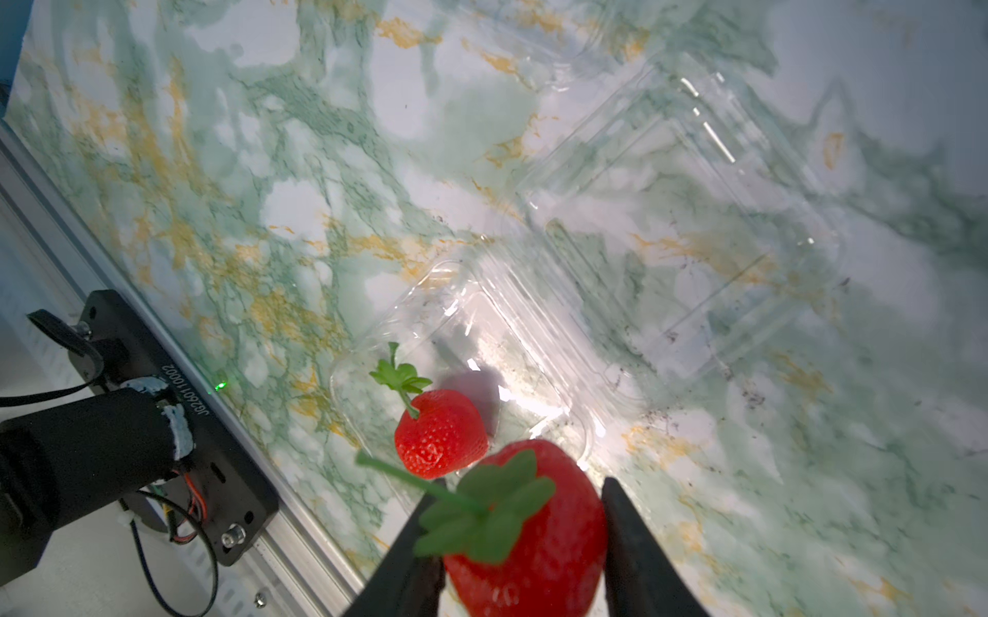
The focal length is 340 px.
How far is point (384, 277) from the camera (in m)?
0.186
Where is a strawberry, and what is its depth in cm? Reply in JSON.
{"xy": [516, 534], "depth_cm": 6.4}
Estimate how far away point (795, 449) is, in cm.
14.3
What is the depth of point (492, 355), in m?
0.173
